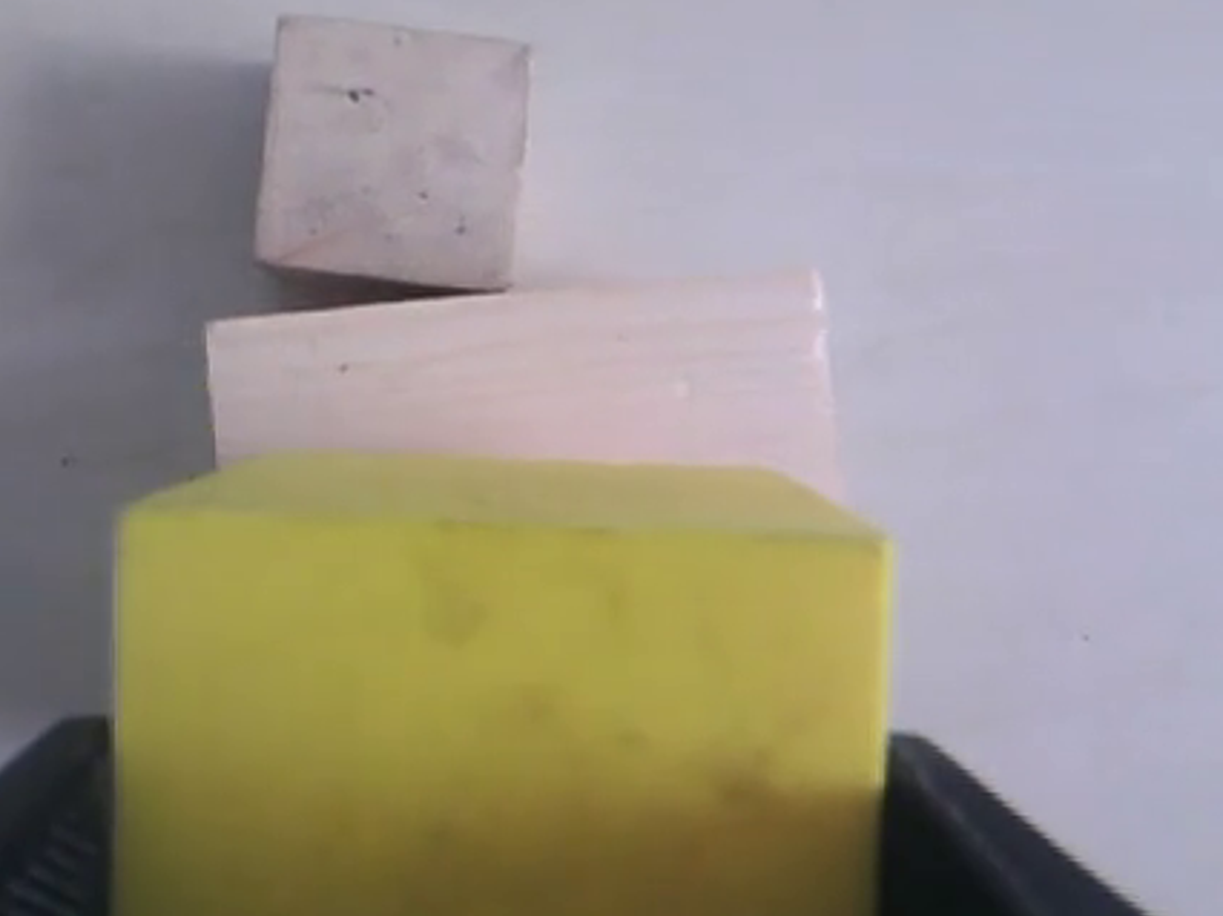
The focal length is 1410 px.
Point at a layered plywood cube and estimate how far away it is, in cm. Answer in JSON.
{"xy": [397, 127], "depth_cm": 21.5}
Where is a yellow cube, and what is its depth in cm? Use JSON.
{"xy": [500, 748], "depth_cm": 10.9}
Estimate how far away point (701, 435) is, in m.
0.183
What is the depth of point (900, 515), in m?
0.265
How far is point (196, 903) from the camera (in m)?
0.110
